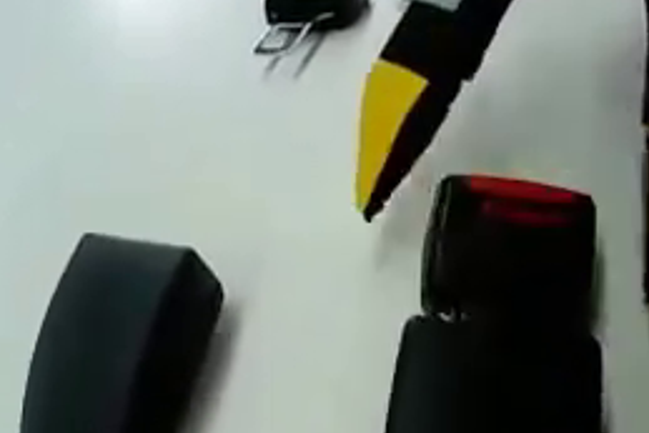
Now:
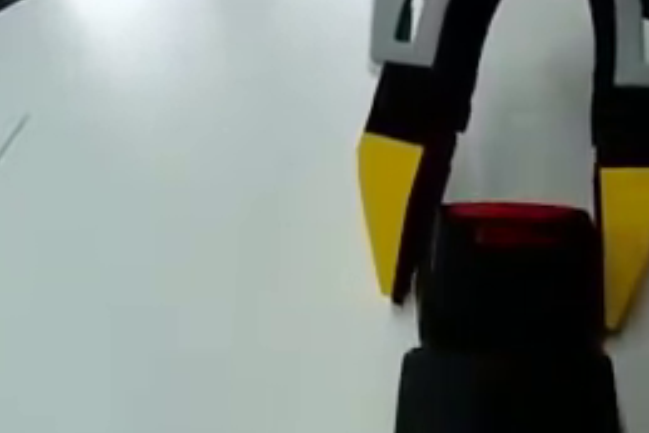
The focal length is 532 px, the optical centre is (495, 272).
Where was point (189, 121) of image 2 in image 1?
[81, 64]
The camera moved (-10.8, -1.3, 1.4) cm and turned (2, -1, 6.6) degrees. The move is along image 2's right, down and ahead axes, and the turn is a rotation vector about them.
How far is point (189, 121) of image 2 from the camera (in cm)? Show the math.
Same point in image 1: (81, 64)
Lens distortion: too large to triangulate
Depth by eye: about 22.7 cm
